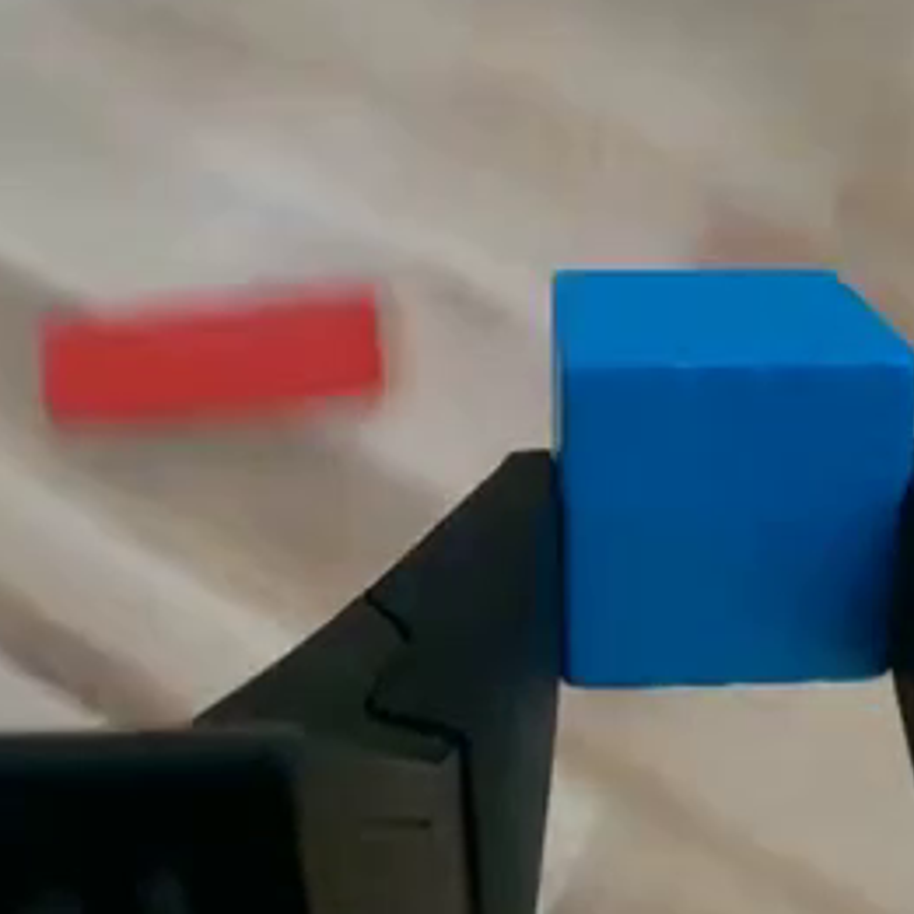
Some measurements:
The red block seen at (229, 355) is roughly 3cm across.
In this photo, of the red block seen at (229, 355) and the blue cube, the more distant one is the red block.
